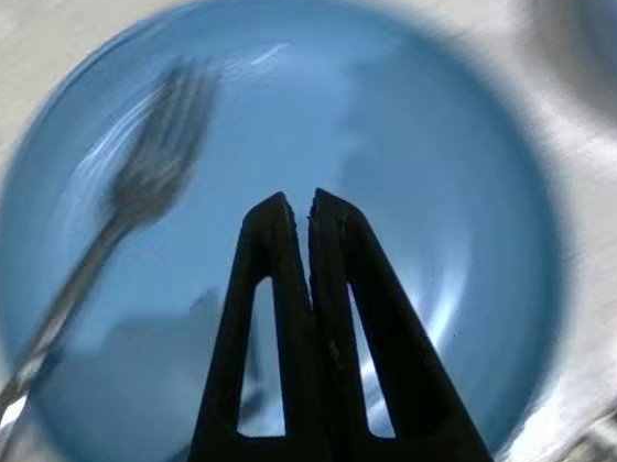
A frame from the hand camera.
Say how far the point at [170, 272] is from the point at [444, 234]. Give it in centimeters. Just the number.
10.2
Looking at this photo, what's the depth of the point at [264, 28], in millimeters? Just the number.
279
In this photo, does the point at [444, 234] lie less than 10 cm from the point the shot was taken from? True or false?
false
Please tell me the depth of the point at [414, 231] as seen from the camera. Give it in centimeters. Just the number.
26.5
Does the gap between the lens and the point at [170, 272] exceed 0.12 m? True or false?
true
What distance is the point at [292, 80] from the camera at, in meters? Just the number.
0.280
